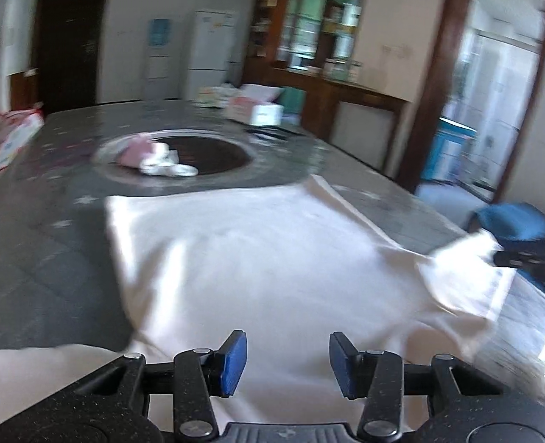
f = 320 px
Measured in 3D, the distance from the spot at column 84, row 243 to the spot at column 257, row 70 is 431.2 centimetres.
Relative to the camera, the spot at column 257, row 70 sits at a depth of 402.4 centimetres.
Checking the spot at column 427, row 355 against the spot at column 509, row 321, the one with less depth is the spot at column 427, row 355.
